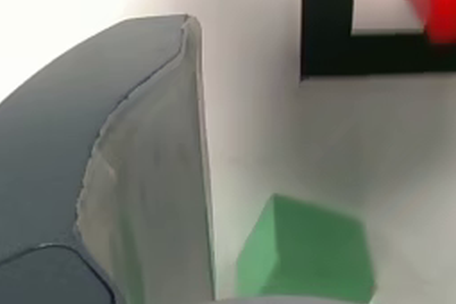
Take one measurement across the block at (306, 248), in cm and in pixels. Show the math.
Real span ≈ 5.0 cm
Edges: (244, 245), (369, 252)
Span in the image = √((369 − 244)² + (252 − 245)²) = 125 px
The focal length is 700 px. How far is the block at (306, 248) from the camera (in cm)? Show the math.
Distance = focal length × real span / span in the image = 700 × 5.0 / 125 = 28.0 cm
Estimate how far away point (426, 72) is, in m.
0.25
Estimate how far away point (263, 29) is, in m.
0.25
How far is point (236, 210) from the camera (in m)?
0.29
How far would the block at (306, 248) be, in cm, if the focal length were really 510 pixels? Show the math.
Distance = focal length × real span / span in the image = 510 × 5.0 / 125 = 20.4 cm
